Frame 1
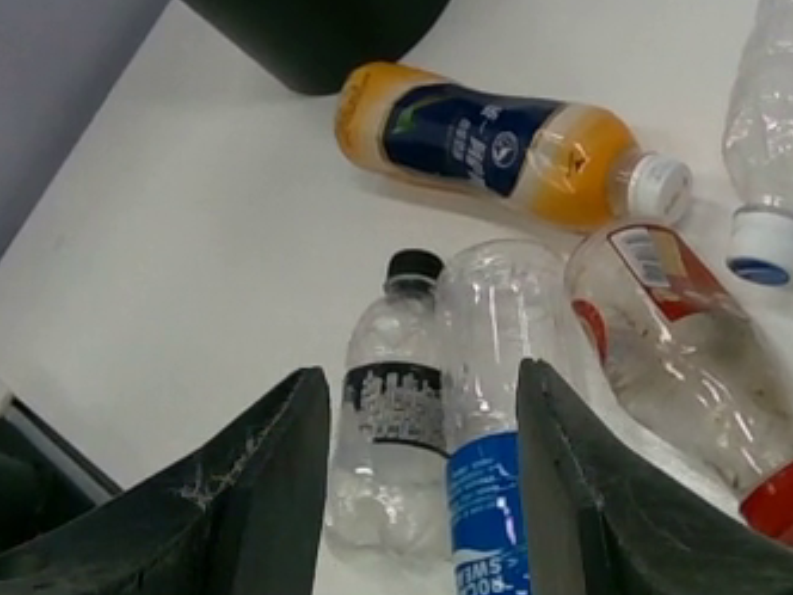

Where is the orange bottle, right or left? Right
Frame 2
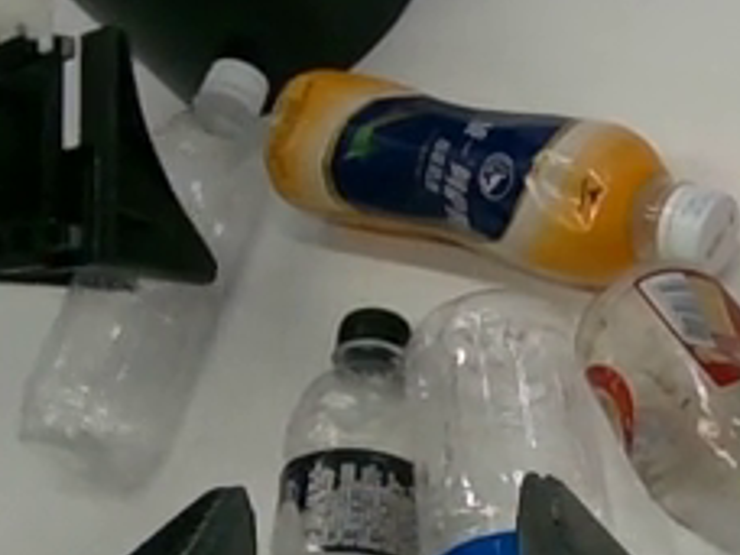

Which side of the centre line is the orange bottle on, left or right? Right
